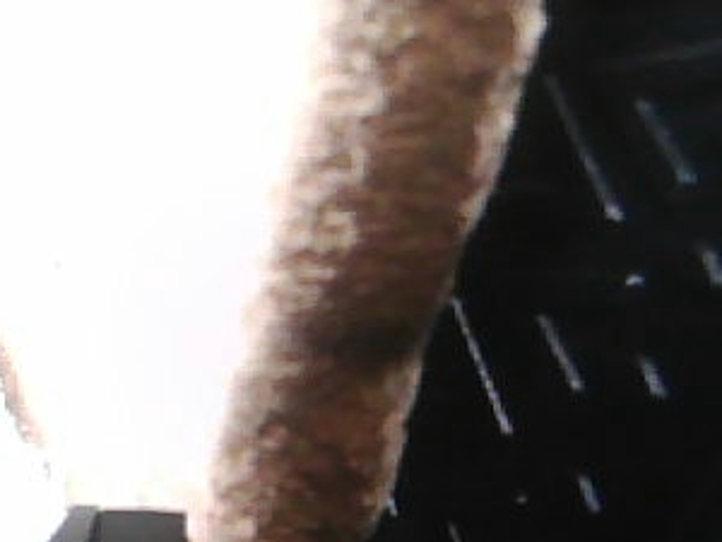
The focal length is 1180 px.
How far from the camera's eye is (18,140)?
0.35 metres

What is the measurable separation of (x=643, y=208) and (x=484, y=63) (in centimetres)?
3.8

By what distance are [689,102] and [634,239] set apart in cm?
1.4

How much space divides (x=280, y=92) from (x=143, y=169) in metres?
0.04

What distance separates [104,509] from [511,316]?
1.87 inches

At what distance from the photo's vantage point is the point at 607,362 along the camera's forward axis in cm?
11.8

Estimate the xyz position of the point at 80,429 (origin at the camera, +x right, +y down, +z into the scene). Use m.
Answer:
(-0.034, 0.019, 0.139)

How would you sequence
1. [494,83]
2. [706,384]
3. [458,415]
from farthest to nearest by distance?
[458,415]
[706,384]
[494,83]

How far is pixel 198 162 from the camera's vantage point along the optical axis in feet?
0.34

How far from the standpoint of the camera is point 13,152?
350 mm

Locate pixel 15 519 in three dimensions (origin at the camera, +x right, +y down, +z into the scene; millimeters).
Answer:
(-102, 74, 341)

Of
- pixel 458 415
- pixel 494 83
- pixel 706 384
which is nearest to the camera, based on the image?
pixel 494 83

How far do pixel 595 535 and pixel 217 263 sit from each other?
0.159ft

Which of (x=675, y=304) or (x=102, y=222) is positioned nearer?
(x=675, y=304)

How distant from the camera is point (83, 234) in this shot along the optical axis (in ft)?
0.47

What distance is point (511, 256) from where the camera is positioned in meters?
0.13

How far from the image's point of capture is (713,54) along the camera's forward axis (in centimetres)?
11.0

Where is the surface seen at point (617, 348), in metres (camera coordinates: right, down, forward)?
(0.025, 0.008, 0.117)

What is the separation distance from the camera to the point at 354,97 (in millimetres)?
82

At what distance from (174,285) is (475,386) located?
0.04 m

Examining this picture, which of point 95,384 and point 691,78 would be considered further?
point 95,384

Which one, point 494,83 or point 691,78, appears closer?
point 494,83

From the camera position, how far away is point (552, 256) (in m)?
0.12
